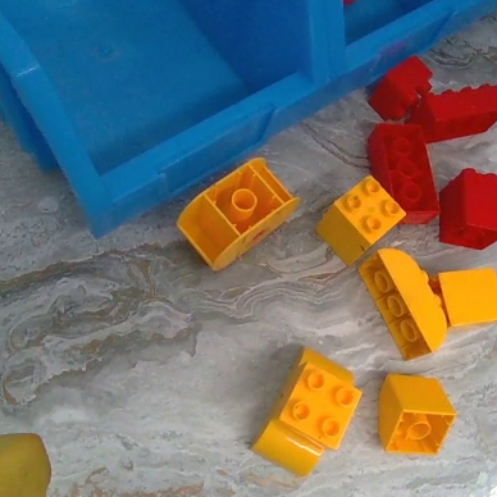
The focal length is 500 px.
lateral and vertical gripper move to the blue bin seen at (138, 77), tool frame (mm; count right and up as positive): (-99, 46)
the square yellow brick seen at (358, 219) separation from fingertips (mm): 201
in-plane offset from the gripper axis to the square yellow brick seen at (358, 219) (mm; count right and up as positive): (35, -23)
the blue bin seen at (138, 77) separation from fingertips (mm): 288
